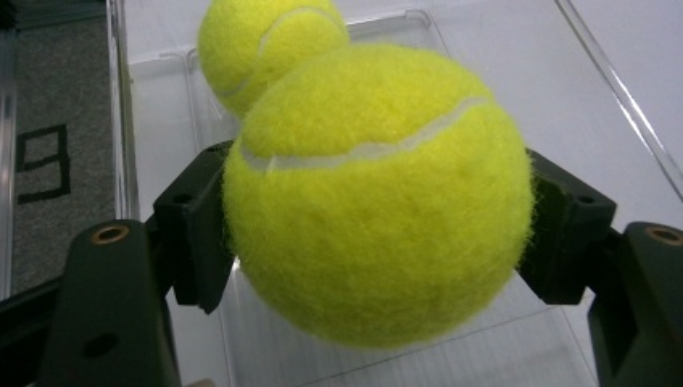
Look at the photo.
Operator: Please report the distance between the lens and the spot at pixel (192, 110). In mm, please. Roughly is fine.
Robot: Roughly 190 mm.
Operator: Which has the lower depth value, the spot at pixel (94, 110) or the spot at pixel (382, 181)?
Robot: The spot at pixel (382, 181) is closer.
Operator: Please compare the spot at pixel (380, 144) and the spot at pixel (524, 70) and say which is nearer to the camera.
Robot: The spot at pixel (380, 144), by the look of it.
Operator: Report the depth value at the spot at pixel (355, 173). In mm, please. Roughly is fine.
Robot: Maybe 63 mm.
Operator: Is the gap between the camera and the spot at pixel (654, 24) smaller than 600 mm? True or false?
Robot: true
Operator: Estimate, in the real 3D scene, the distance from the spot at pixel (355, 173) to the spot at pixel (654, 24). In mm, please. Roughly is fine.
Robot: Somewhere around 282 mm.
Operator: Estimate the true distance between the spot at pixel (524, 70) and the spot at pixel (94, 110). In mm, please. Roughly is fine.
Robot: Around 1085 mm, point to point.
